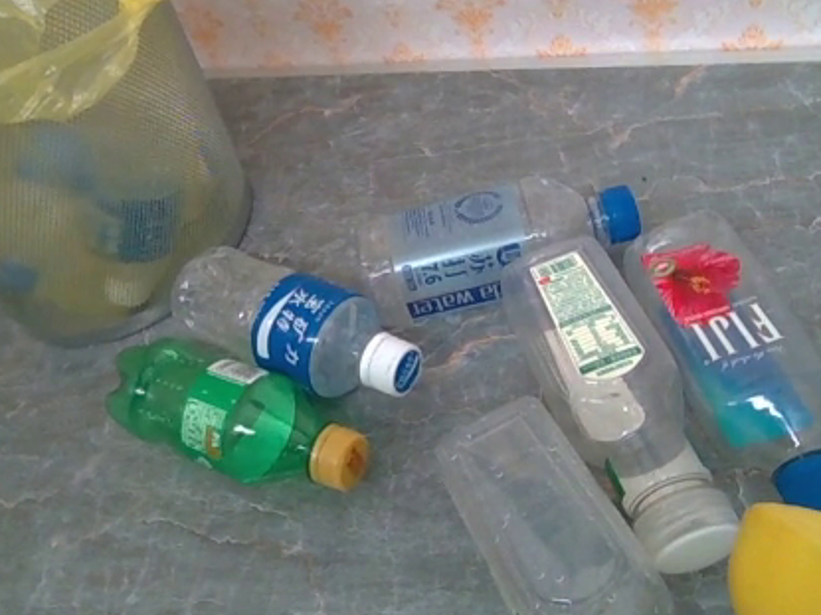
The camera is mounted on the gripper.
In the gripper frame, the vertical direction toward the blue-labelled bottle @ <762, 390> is down.
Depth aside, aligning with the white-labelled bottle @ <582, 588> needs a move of 0.090 m right and 0.170 m down.
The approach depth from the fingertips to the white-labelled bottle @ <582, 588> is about 0.137 m.
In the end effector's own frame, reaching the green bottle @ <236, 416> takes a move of 0.055 m left, 0.177 m down and 0.251 m forward.
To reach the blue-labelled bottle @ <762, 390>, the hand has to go right.
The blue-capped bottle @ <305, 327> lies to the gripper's left.
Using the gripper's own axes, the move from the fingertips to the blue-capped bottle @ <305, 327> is 0.020 m left, 0.148 m down and 0.290 m forward.
